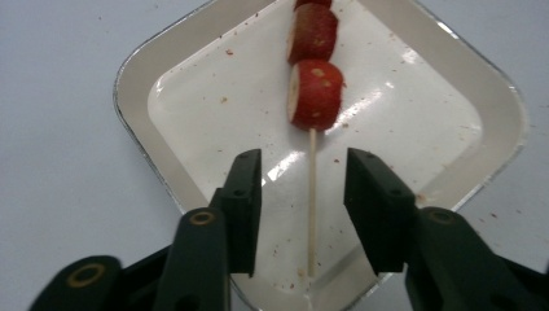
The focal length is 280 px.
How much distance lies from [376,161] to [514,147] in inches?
3.08

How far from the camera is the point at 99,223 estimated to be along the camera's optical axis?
0.131 m

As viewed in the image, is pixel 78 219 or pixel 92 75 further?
pixel 92 75

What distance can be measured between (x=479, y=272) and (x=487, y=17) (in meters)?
0.171

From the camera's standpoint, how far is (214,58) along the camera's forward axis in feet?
0.501

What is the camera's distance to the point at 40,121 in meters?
0.148

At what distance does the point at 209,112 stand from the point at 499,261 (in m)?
0.125

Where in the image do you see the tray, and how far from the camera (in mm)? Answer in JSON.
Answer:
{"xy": [161, 64], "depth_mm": 147}

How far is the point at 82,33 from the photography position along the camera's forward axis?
6.44 inches

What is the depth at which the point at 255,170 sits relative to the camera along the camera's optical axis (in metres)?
0.088

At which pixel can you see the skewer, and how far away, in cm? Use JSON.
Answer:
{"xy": [312, 214], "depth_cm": 12.7}

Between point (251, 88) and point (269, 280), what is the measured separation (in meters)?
0.093

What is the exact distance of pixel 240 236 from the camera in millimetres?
72

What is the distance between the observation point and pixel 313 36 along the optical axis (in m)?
0.129

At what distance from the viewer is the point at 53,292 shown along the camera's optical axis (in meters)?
0.051

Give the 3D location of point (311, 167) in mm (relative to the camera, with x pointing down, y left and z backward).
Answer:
(6, -18, -133)

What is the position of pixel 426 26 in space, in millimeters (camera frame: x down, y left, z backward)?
(-65, -78, -141)
